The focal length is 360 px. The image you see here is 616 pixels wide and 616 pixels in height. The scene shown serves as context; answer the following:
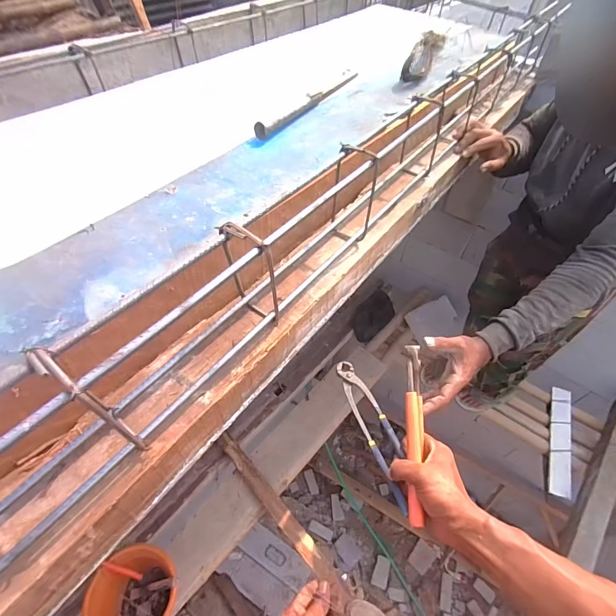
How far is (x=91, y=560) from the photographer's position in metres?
0.373

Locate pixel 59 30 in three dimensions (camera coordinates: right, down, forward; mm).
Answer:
(-1265, -1411, 1850)

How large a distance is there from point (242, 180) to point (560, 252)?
872 mm

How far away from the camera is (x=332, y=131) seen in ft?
2.272

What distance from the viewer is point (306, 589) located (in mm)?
524

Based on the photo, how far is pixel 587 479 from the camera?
4.565 ft

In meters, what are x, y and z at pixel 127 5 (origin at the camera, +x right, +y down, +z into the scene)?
(-0.978, -1.639, 1.974)

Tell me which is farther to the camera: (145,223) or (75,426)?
(145,223)

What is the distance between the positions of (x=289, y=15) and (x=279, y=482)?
1586 mm

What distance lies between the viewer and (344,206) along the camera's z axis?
28.88 inches

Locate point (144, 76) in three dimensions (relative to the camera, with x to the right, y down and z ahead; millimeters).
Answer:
(-390, -552, 868)

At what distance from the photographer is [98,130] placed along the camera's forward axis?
856mm

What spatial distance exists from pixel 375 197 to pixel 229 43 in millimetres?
690

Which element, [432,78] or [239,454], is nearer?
[432,78]

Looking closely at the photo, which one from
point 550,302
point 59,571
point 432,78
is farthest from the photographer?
point 432,78

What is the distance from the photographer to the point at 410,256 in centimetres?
202.4

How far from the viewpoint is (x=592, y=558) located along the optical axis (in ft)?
4.032

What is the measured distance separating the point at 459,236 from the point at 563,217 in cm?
84.8

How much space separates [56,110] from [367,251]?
2.386ft

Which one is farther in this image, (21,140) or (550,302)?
(21,140)

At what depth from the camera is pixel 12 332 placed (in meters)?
0.373

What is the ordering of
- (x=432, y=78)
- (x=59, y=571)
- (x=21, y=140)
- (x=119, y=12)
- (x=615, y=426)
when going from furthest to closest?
1. (x=119, y=12)
2. (x=615, y=426)
3. (x=432, y=78)
4. (x=21, y=140)
5. (x=59, y=571)

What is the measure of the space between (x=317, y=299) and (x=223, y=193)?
0.209 m
